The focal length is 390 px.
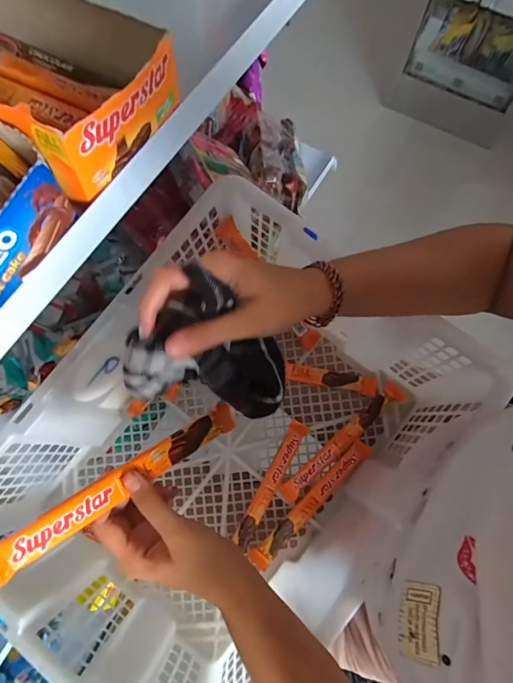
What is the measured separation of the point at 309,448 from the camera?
511 millimetres

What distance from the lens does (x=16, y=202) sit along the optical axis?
0.219 meters

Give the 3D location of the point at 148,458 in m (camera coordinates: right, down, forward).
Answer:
(-0.081, 0.090, 0.285)

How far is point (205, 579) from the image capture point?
26.2cm

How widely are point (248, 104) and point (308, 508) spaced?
0.746m

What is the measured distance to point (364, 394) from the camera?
0.517m

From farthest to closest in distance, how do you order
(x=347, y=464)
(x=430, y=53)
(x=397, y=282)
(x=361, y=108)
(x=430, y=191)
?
1. (x=430, y=191)
2. (x=361, y=108)
3. (x=430, y=53)
4. (x=347, y=464)
5. (x=397, y=282)

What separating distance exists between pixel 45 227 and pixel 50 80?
13.4 cm

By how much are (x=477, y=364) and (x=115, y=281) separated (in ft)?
1.646

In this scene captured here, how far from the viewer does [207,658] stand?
0.448m

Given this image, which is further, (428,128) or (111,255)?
(428,128)

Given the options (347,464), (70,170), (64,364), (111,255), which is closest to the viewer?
(70,170)

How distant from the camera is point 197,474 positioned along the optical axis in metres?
0.504

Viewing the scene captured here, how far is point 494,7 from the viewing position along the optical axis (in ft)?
3.993

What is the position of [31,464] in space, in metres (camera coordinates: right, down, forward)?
(-0.253, 0.141, 0.420)

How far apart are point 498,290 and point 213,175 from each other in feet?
1.269

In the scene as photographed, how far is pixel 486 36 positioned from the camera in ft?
4.281

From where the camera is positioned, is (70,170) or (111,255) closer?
(70,170)

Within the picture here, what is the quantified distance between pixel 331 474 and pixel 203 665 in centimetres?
27.7

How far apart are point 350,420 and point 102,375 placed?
12.29 inches

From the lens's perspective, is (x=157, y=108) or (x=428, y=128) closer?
(x=157, y=108)

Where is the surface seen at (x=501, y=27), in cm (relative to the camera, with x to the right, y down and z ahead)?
(70.9, -89.9, 127.3)

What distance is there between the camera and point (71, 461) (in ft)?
1.614
